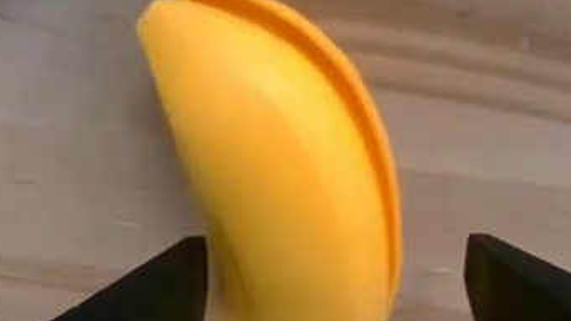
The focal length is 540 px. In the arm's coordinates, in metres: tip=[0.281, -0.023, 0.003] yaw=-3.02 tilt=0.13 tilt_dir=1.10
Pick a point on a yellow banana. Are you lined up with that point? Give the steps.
Yellow banana: at (282, 231)
Going straight down, the gripper lands at: (344, 258)
Gap right in the image ≈ -0.012 m
Gap up in the image ≈ 0.012 m
Image right, in the arm's axes = (cos(yaw), sin(yaw)) = (cos(-3.02), sin(-3.02)) = (-0.993, -0.121)
Image up, in the arm's axes = (-sin(yaw), cos(yaw)) = (0.121, -0.993)
Move = gap right * image right + gap up * image up = -0.012 * (-0.993, -0.121) + 0.012 * (0.121, -0.993) = (0.013, -0.010) m
Goal = tip + move = (0.281, -0.023) + (0.013, -0.010) = (0.294, -0.033) m
Distance to move = sqrt(0.013^2 + (-0.010)^2) = 0.016 m
Lined up (within 0.02 m)? 0.016 < 0.02, so yes
